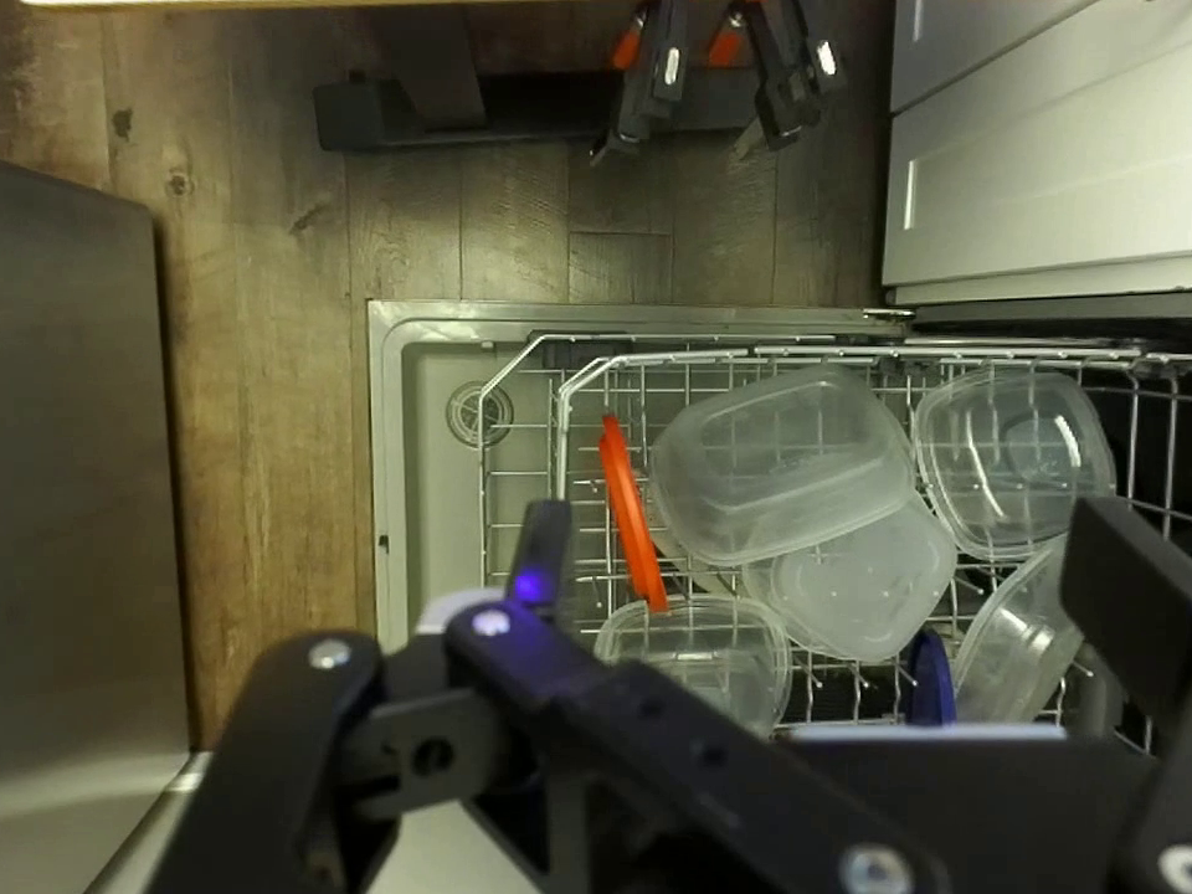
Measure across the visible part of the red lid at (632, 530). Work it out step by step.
True span ≈ 14.6 cm
Opposite edges: (603, 420), (655, 612)
Span in the image = sqrt((655 - 603)^2 + (612 - 420)^2) = 199 px
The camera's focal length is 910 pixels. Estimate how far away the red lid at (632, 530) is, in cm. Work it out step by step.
Distance = focal length * true span / span in the image = 910 * 14.6 / 199 = 66.8 cm
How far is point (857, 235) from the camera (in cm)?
133.4
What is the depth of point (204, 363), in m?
1.262
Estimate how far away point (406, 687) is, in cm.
11.2
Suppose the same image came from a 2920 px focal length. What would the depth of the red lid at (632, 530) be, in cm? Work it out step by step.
Distance = focal length * true span / span in the image = 2920 * 14.6 / 199 = 214.2 cm
